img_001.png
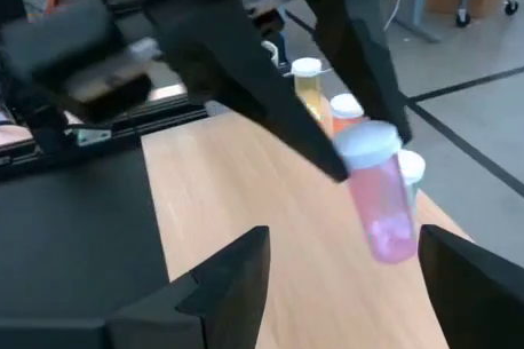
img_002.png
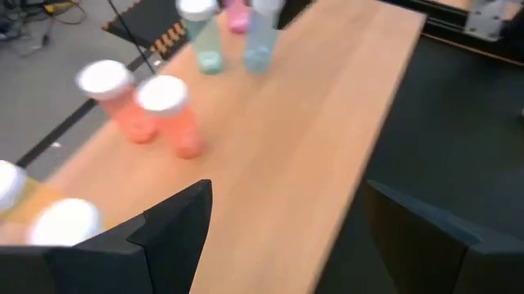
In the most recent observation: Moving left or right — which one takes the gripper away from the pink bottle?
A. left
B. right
B
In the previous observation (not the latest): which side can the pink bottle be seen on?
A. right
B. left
A
